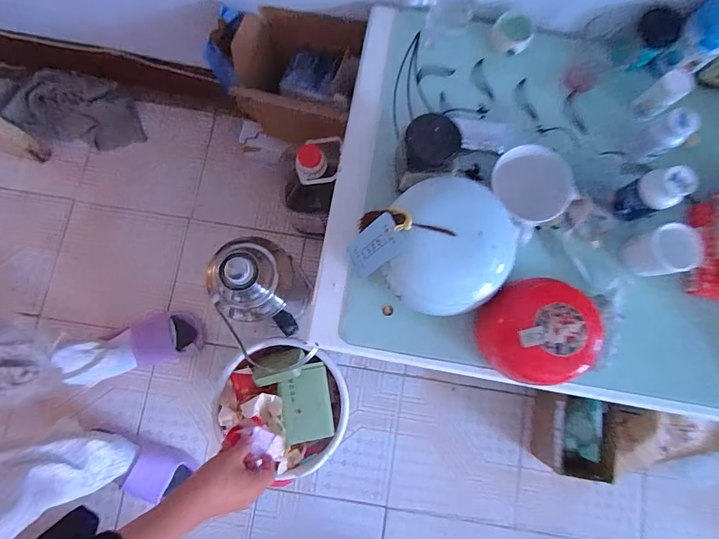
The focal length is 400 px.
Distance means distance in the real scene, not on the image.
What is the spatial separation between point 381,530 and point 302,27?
108.5 cm

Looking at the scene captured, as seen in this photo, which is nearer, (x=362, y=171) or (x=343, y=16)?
(x=362, y=171)

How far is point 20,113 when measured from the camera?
3.348ft

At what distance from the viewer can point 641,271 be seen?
0.568 metres

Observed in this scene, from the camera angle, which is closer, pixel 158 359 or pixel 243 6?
pixel 243 6

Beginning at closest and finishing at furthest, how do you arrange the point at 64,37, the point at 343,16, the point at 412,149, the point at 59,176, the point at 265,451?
the point at 412,149 < the point at 265,451 < the point at 343,16 < the point at 64,37 < the point at 59,176

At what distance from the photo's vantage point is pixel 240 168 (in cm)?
105.3

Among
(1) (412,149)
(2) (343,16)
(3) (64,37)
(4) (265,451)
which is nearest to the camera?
(1) (412,149)

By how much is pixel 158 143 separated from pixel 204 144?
0.118 metres

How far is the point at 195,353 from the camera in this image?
0.955 m

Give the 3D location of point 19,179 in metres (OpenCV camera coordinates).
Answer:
(-0.852, -0.224, 1.013)

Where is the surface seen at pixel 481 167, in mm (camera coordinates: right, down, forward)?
(186, -155, 614)

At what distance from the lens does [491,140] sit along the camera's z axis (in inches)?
24.02

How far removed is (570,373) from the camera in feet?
1.577

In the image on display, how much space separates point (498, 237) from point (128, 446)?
0.865m

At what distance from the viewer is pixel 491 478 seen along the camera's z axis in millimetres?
928

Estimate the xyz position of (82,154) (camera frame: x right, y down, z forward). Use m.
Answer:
(-0.706, -0.294, 1.031)

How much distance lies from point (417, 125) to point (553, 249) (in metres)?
0.257

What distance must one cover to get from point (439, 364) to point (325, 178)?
0.380 metres

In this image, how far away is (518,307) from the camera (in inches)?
20.08

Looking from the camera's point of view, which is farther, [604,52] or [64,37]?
[64,37]

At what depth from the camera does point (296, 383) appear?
708 mm

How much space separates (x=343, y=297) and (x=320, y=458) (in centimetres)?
31.1
